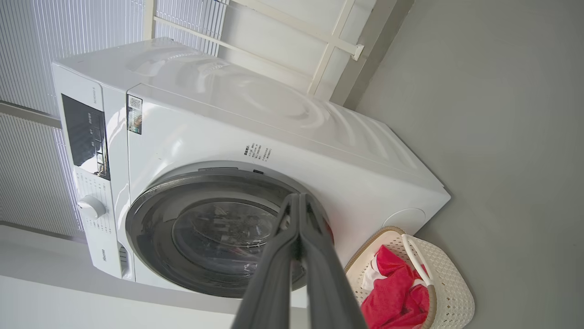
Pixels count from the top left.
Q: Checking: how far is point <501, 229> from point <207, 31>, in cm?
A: 125.4 cm
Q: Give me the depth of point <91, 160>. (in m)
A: 0.404 m
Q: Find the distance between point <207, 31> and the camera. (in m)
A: 1.034 m
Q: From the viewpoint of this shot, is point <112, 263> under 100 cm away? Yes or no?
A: Yes
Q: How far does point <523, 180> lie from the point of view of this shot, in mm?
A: 367 mm
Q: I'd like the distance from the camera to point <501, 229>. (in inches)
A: 15.1 in
